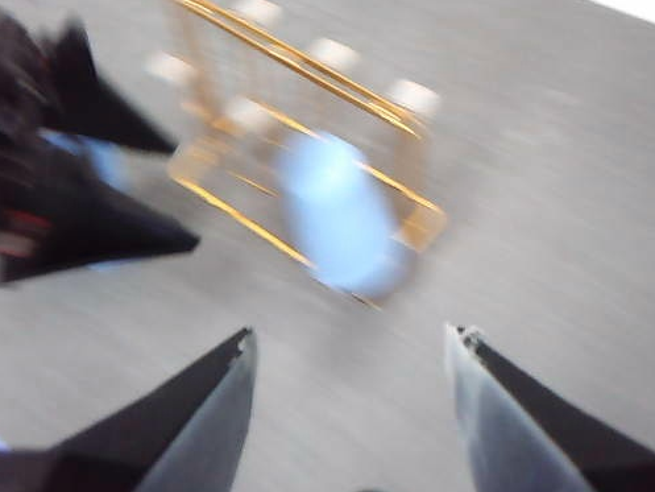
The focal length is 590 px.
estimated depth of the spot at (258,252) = 0.539 m
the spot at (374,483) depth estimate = 0.439 m
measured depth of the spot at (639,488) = 0.063 m
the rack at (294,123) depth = 0.620 m
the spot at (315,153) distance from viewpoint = 0.417 m
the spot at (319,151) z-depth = 0.418 m
